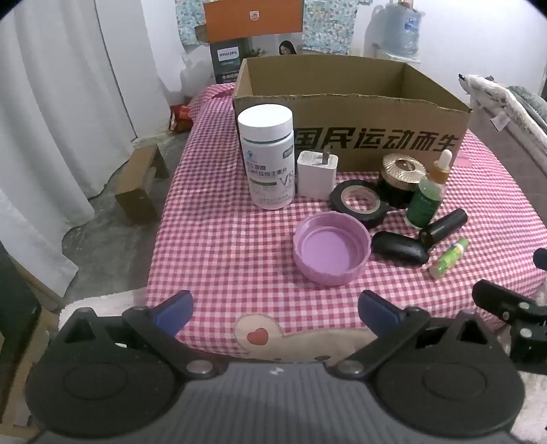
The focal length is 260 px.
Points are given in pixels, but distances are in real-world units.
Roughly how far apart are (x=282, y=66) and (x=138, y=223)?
0.806 m

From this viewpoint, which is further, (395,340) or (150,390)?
(395,340)

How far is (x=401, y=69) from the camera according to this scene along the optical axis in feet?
1.226

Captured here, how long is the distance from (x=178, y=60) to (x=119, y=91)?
478 millimetres

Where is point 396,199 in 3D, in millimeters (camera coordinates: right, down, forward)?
(141, -37, 274)

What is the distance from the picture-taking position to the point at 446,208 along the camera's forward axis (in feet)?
0.918

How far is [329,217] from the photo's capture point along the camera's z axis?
0.845 ft

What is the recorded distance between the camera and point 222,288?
0.232 m

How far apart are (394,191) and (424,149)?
0.095m

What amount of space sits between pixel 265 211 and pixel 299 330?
0.139 meters

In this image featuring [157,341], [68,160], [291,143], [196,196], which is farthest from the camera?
[68,160]

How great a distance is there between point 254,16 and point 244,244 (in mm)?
1126

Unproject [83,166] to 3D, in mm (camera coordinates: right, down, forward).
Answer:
(-903, -303, 902)

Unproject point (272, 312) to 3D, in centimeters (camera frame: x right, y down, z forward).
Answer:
(-0.3, 7.2, 21.6)

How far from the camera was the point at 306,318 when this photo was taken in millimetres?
211

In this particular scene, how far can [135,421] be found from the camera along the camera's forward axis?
3.5 centimetres

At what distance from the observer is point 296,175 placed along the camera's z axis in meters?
0.281

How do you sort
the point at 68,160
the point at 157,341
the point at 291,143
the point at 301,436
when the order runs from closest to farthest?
1. the point at 301,436
2. the point at 157,341
3. the point at 291,143
4. the point at 68,160

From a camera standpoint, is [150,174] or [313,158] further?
[150,174]

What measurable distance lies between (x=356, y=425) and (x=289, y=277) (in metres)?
0.198

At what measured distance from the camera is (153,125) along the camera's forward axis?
1330 millimetres

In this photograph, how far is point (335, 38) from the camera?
138.8 centimetres
